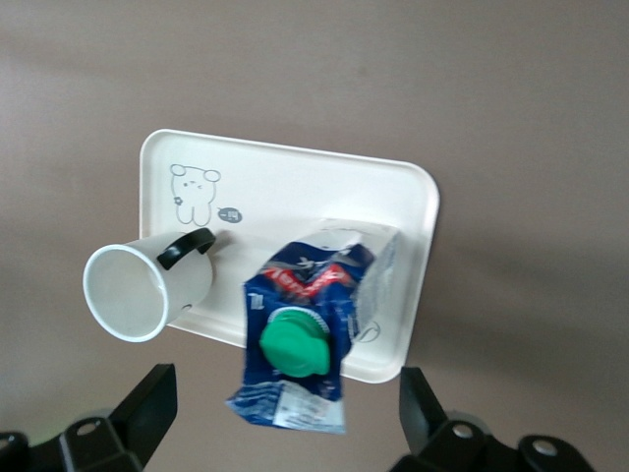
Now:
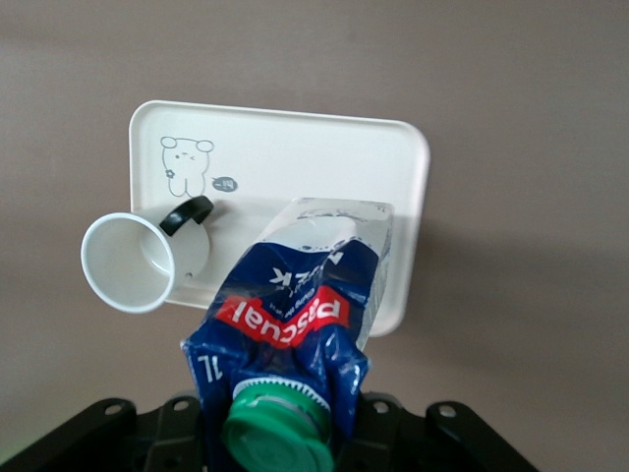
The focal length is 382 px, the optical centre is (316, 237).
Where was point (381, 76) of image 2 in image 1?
[393, 113]
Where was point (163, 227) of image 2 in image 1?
[160, 260]
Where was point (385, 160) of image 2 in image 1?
[393, 202]
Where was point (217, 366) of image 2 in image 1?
moved
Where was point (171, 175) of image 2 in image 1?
[179, 202]
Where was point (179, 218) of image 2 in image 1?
[177, 252]
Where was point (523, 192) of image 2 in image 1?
[544, 245]
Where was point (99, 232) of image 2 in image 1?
[100, 262]
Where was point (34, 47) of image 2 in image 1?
[60, 73]
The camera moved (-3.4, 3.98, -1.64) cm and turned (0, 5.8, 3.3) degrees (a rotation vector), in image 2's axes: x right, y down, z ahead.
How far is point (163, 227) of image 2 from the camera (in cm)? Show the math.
Same point in image 1: (160, 260)
Lens distortion: small
Corrected for the turn = (160, 260) rotated by (0, -5.8, -3.3) degrees = (114, 272)
Shift in x = 114 − 163 = -49 px
Pixels from centre = 114 − 316 = -202 px
Depth = (focal length × move right − pixels from centre × move ahead) / shift = (382 × (-3.4) − (-202) × (-1.64)) / (-49) = (-1298.8 − 331.28) / (-49) = -1630.08 / (-49) = 33.3 cm
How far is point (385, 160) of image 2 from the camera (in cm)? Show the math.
Same point in image 1: (393, 202)
Lens distortion: small
Corrected for the turn = (393, 202) rotated by (0, -5.8, -3.3) degrees = (351, 199)
Shift in y = 199 − 160 = 39 px
Pixels from centre = 199 − 237 = -38 px
Depth = (focal length × move down − pixels from centre × move ahead) / shift = (382 × 3.98 − (-38) × (-1.64)) / 39 = (1520.36 − 62.32) / 39 = 1458.04 / 39 = 37.4 cm
